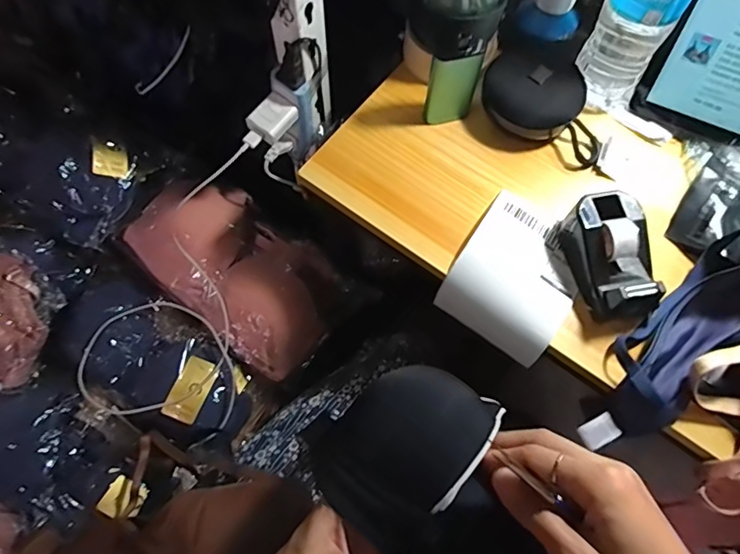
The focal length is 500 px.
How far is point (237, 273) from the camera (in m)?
0.555
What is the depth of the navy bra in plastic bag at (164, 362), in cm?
58.0
